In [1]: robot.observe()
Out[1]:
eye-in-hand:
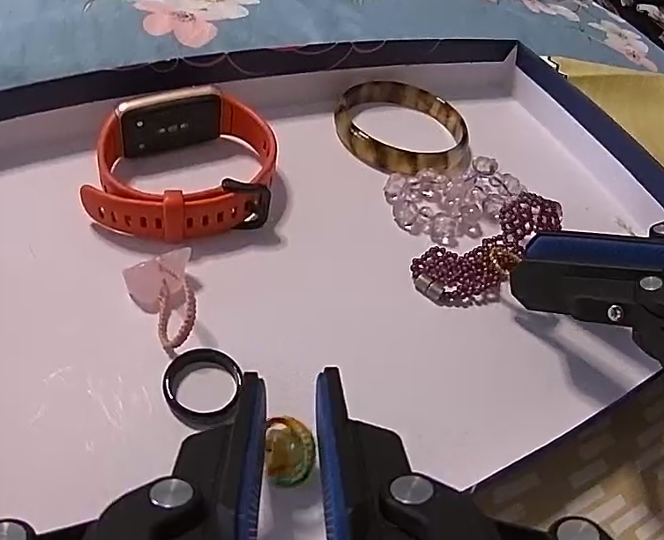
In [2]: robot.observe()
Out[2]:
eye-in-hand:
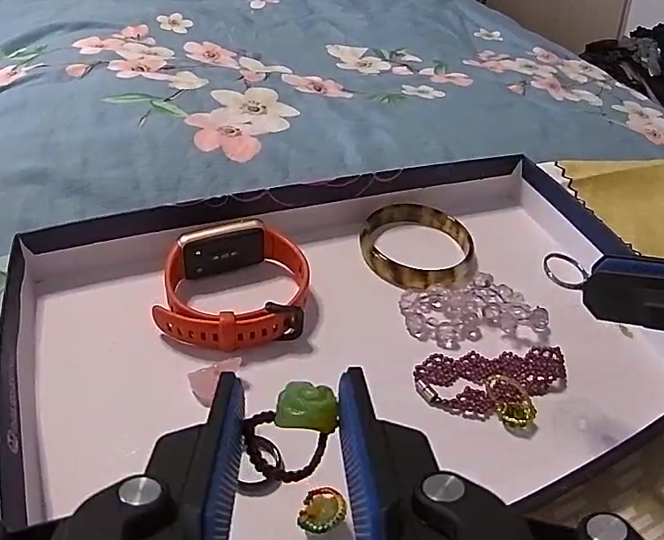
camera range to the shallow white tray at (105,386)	0.205 m.
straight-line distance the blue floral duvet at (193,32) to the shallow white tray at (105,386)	0.706 m.
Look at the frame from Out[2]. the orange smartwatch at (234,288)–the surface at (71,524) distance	0.194 m.
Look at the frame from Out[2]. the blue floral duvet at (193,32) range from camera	0.764 m.
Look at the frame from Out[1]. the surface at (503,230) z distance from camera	0.201 m.
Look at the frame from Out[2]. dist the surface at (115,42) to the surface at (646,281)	0.696 m.
